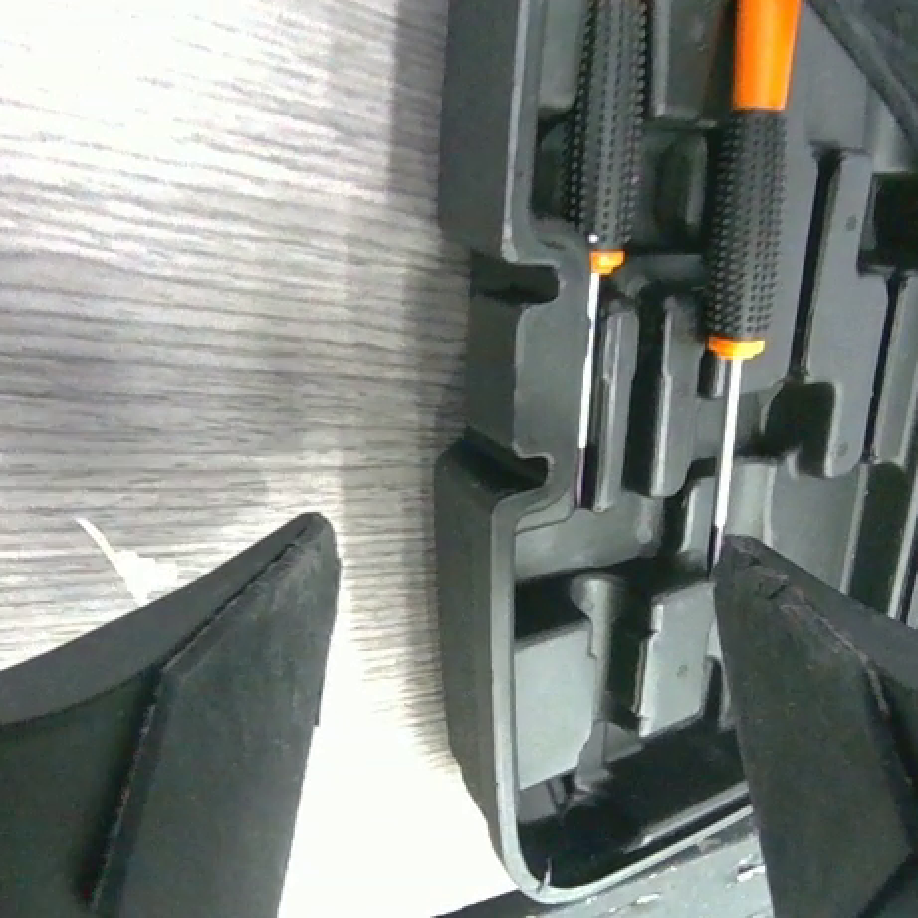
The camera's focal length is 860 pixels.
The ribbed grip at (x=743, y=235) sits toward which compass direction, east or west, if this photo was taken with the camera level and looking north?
east
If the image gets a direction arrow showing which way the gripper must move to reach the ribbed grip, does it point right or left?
right
